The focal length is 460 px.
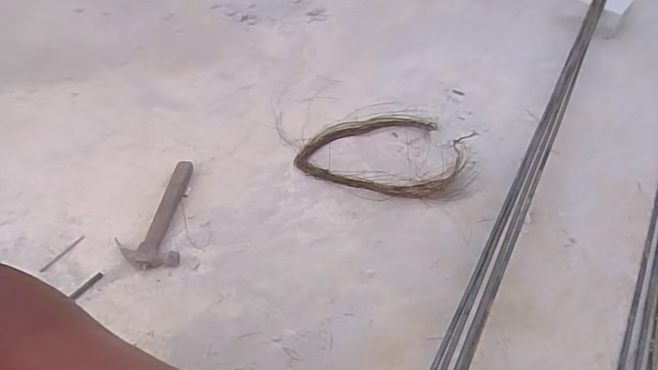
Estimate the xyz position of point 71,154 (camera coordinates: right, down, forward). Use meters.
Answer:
(-0.664, -0.079, 1.183)

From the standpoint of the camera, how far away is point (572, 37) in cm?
156.2

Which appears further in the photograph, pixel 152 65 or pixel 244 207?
pixel 152 65

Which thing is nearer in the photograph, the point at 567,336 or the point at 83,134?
the point at 567,336

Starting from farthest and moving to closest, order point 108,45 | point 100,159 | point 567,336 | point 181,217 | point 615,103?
point 108,45
point 615,103
point 100,159
point 181,217
point 567,336

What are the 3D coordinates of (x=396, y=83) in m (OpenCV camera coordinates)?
(0.248, -0.375, 1.695)

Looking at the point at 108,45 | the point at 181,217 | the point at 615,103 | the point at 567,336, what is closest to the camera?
the point at 567,336

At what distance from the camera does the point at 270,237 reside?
1.01 meters

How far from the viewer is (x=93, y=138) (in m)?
1.23

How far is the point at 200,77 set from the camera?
1539 mm

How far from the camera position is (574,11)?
1.61 metres

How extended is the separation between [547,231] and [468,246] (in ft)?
0.60

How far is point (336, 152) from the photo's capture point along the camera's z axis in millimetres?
1230

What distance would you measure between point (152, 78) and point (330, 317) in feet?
3.35

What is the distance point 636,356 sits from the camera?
2.738 feet

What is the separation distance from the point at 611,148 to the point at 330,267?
0.89 m

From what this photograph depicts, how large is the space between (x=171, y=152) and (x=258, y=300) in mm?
486

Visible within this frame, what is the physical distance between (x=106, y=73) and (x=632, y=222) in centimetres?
157.9

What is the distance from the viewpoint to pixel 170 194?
41.50 inches

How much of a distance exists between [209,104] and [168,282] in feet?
2.01

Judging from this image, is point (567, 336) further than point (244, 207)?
No

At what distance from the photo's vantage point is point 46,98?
1.35m

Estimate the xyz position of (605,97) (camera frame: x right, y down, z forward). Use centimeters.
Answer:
(88.3, -27.9, 146.3)
